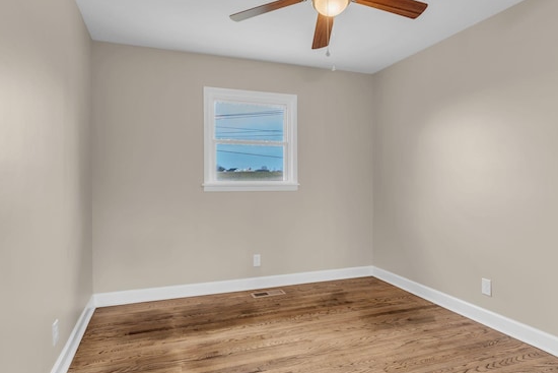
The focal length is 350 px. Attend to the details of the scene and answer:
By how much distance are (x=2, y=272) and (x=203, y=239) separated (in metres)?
2.38

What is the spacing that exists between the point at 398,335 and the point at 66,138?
281cm

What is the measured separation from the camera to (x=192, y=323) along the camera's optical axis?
297 centimetres

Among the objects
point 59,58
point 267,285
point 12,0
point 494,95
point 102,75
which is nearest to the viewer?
point 12,0

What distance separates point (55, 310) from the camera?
2024 mm

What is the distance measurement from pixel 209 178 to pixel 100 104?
1259mm

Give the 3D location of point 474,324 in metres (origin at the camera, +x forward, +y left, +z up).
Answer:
(2.92, -1.63, -1.15)

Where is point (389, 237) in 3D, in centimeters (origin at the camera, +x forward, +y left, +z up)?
(414, -131, -60)

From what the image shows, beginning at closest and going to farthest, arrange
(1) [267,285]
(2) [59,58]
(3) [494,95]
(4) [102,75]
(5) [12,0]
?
1. (5) [12,0]
2. (2) [59,58]
3. (3) [494,95]
4. (4) [102,75]
5. (1) [267,285]

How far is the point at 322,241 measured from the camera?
419 cm

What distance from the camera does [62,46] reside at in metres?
2.19

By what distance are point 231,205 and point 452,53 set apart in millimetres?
2634

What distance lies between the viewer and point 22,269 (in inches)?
60.3

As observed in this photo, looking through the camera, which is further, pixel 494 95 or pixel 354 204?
pixel 354 204

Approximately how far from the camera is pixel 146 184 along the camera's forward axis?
3.49m

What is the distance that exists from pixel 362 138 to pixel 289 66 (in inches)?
49.8

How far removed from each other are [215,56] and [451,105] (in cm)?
242

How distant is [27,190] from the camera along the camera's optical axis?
1.61 m

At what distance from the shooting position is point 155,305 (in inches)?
133

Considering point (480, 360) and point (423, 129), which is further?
point (423, 129)

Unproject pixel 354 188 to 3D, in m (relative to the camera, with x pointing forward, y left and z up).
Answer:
(4.34, -0.94, -0.03)

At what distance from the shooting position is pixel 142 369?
7.41 ft

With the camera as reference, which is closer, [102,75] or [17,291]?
[17,291]
